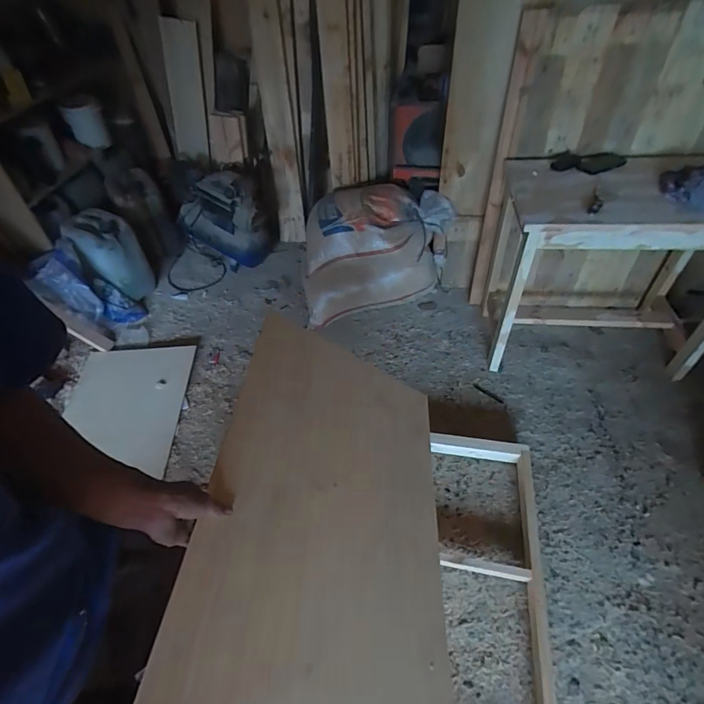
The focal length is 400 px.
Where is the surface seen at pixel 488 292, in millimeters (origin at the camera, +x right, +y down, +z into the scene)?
(652, -284, 1917)

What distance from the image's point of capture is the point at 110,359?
1845mm

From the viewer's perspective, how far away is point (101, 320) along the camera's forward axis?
1968 mm

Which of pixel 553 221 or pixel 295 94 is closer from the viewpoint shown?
pixel 553 221

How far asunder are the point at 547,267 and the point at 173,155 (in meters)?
2.170

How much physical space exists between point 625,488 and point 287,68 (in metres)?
2.270

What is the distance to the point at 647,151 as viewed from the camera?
1.462m

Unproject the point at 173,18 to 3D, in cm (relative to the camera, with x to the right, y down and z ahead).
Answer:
(-87.4, -163.8, 197.1)

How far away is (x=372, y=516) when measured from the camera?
2.542ft

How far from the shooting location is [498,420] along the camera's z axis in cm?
155.6

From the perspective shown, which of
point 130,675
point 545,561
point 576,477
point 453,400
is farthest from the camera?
point 453,400

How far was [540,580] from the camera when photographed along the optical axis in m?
1.175

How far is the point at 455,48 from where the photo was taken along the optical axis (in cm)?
137.2

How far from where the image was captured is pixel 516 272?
4.451 feet

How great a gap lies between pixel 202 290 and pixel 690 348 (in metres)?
2.219

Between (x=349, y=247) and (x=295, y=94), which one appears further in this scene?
(x=295, y=94)

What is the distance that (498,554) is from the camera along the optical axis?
1.237 meters

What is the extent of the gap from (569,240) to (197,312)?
5.553 feet

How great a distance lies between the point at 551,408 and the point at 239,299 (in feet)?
5.082

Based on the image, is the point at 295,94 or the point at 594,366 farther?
the point at 295,94

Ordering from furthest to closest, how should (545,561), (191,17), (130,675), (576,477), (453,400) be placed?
(191,17) > (453,400) > (576,477) > (545,561) > (130,675)

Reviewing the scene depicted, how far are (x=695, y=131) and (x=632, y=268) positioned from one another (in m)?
0.539

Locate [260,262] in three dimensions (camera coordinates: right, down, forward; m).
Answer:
(-0.515, -0.503, 2.251)
